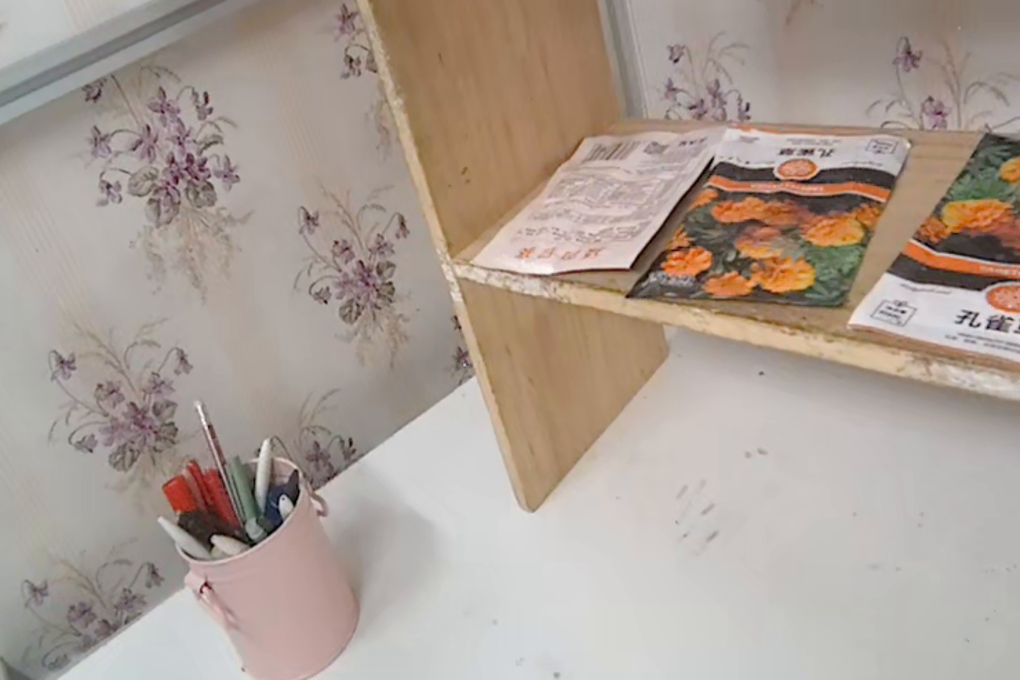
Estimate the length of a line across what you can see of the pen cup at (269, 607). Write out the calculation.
Physical size ≈ 8.6 cm
Endpoints: (227, 634), (340, 563)
Apparent size = sqrt((340 - 227)^2 + (634 - 563)^2) = 133 px
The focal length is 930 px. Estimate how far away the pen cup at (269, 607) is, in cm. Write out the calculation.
Depth = focal length * physical size / apparent size = 930 * 8.6 / 133 = 60.1 cm
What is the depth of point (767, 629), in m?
0.566
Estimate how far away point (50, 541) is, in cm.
76.6
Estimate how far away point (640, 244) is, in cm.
53.1
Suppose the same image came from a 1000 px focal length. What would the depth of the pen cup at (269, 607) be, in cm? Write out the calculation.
Depth = focal length * physical size / apparent size = 1000 * 8.6 / 133 = 64.7 cm
